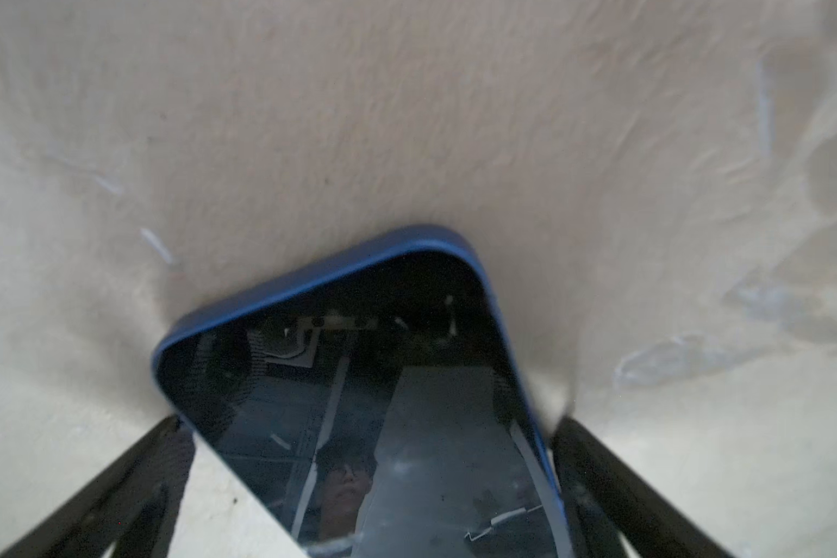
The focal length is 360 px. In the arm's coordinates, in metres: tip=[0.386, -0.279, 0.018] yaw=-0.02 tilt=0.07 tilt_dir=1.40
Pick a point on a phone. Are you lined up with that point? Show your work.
Phone: pixel (381, 396)
Going straight down, the gripper lands at: (378, 437)
Offset right in the image ≈ 0.001 m
Offset up in the image ≈ 0.020 m
Image right, in the arm's axes = (cos(yaw), sin(yaw)) = (cos(-0.02), sin(-0.02)) = (1.000, -0.020)
Image up, in the arm's axes = (-sin(yaw), cos(yaw)) = (0.020, 1.000)
Move = offset right × image right + offset up × image up = 0.001 × (1.000, -0.020) + 0.020 × (0.020, 1.000) = (0.001, 0.020) m
New position = tip + move = (0.386, -0.279) + (0.001, 0.020) = (0.387, -0.259) m
Length of the move = √(0.001² + 0.020²) = 0.02002 m
Lined up (within 0.02 m)? 0.02002 ≥ 0.02, so no
